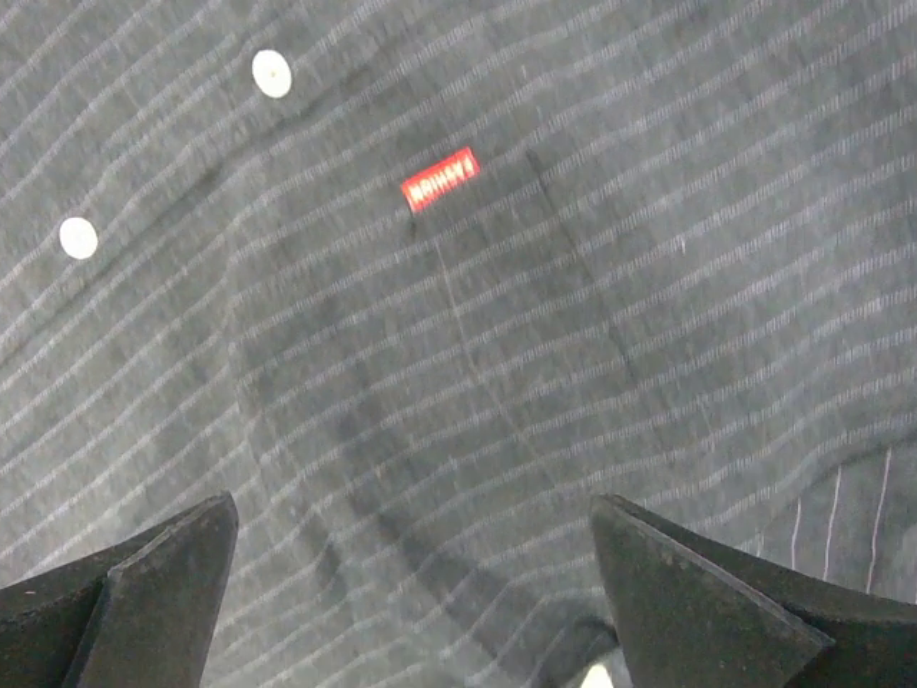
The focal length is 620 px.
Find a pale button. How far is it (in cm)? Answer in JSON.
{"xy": [270, 68], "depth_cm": 18.9}
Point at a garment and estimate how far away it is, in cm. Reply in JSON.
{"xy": [687, 318], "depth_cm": 18.5}
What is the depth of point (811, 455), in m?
0.19
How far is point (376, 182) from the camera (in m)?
0.19
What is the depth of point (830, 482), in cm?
19.4
